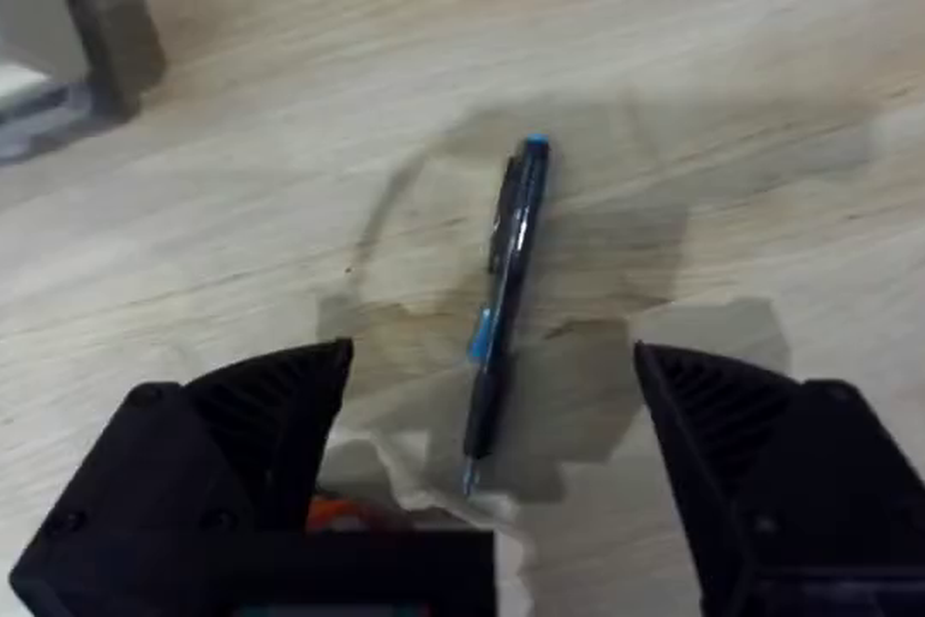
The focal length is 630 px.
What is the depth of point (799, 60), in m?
0.245
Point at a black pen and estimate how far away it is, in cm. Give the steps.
Pixel: (526, 165)
Opposite edges: (466, 494), (531, 136)
Apparent size = sqrt((531 - 466)^2 + (494 - 136)^2) = 364 px
Physical size ≈ 14.6 cm
Depth = focal length * physical size / apparent size = 630 * 14.6 / 364 = 25.3 cm
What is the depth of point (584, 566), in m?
0.258
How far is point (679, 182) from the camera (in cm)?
24.9
